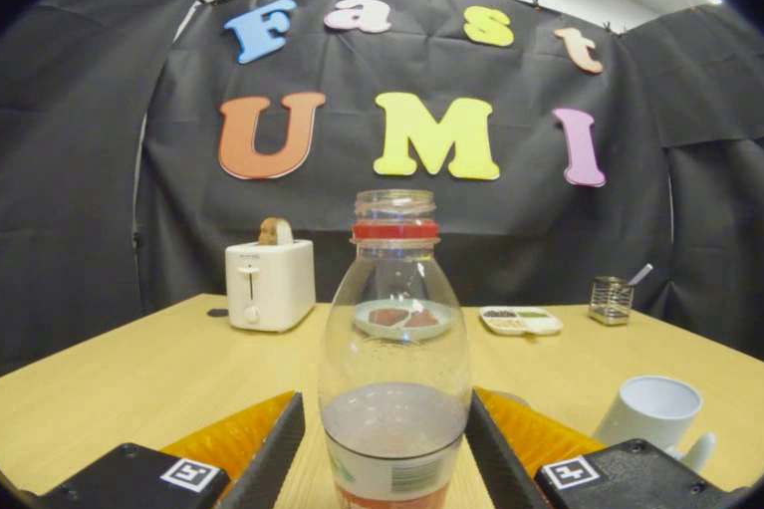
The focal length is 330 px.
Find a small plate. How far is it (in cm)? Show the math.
Location: (382, 331)
Edge pixels: (354, 319), (451, 319)
Span in the image = 451 − 354 = 97 px
Real span ≈ 3.5 cm
Depth = focal length × real span ÷ span in the image = 330 × 3.5 ÷ 97 = 11.9 cm
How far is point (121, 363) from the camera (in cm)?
34.4
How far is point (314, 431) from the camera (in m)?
0.26
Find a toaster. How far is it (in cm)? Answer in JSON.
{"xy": [267, 268], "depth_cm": 50.7}
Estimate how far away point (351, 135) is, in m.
0.81
